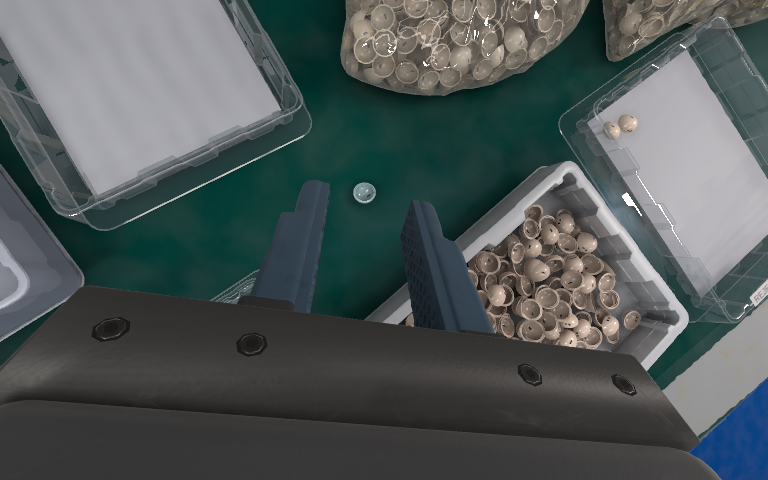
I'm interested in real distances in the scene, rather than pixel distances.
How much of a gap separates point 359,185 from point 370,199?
1.3cm

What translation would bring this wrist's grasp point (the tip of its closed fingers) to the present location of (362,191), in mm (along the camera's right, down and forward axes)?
(-8, -22, 100)

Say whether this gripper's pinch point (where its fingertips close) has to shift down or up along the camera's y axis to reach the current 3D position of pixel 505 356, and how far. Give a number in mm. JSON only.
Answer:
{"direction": "down", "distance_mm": 35}

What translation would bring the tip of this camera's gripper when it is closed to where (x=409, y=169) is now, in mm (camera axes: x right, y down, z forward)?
(26, -40, 109)

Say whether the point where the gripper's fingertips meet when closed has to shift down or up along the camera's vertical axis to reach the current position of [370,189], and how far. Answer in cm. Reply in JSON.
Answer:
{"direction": "up", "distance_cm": 2.4}

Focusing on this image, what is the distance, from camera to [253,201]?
0.24m

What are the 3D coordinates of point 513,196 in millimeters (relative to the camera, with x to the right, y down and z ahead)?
(98, -33, 264)

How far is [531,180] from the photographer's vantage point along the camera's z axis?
0.880 feet

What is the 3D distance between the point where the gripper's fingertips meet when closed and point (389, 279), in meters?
0.11

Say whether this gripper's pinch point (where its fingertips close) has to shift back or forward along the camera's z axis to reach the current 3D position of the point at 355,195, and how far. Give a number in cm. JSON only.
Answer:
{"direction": "forward", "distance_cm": 9.4}

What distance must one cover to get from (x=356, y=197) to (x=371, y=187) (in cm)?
1.3

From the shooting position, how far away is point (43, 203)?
21.6 centimetres

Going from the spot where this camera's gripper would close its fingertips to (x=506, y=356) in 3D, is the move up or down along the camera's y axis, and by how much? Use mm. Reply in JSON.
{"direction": "down", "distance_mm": 35}

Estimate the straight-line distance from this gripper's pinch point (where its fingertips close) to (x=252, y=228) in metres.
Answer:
0.12

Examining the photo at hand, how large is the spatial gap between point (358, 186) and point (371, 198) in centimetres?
1.3

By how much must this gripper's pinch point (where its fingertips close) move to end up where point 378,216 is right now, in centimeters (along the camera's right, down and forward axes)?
(0.3, -0.4, 10.2)

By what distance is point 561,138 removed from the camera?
286 millimetres

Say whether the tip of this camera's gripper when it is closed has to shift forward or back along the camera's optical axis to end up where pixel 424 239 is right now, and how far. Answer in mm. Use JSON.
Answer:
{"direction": "back", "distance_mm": 28}

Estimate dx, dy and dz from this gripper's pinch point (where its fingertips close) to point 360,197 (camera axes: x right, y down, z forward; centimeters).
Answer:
(-0.9, -1.8, 10.0)

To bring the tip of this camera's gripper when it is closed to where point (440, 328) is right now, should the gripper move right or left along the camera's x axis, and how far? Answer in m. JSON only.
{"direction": "right", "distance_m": 0.022}
